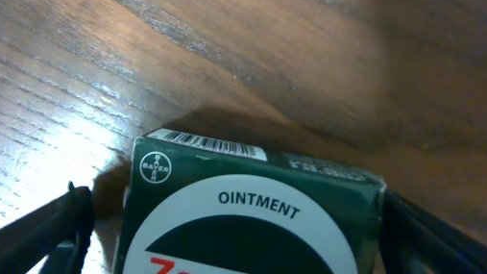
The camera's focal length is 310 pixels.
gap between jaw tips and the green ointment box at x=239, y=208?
From the fingertips, the distance to the green ointment box at x=239, y=208 comes to 24 millimeters.
